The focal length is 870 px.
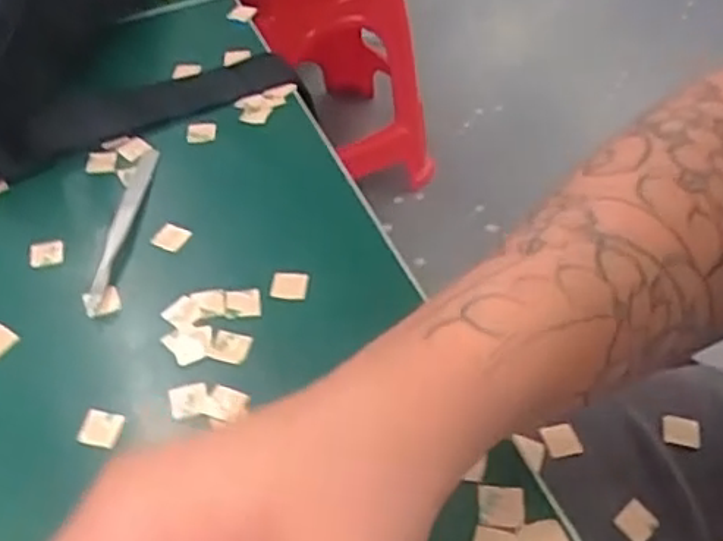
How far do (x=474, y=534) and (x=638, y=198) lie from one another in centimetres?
13.0

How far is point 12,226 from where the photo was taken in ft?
1.437

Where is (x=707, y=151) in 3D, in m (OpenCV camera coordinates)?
(0.123, -0.043, 0.316)

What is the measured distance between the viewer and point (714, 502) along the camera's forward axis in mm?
407

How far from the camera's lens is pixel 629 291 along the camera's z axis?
28.9cm

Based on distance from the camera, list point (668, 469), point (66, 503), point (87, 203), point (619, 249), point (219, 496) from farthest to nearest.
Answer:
point (87, 203)
point (668, 469)
point (66, 503)
point (619, 249)
point (219, 496)

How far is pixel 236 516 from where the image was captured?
0.213 metres

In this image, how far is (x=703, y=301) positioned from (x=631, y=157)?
0.187ft

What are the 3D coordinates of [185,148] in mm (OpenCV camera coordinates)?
(-98, -68, 475)

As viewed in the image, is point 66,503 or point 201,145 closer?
point 66,503

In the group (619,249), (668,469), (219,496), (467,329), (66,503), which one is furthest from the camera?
(668,469)

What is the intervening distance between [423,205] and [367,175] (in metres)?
0.130

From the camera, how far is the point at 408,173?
1542mm

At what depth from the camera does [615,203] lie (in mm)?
304

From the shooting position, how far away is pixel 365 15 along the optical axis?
1361 millimetres

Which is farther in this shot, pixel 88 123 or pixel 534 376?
pixel 88 123

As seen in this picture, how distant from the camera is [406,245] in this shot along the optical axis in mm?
1479

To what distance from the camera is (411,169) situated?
5.053 ft

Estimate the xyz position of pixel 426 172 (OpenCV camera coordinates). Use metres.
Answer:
(0.114, -0.177, 1.557)

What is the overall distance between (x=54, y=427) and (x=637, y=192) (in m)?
0.243

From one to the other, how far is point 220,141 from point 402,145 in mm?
1035

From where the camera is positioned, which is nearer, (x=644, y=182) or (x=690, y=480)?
(x=644, y=182)

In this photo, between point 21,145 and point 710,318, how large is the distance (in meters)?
0.354
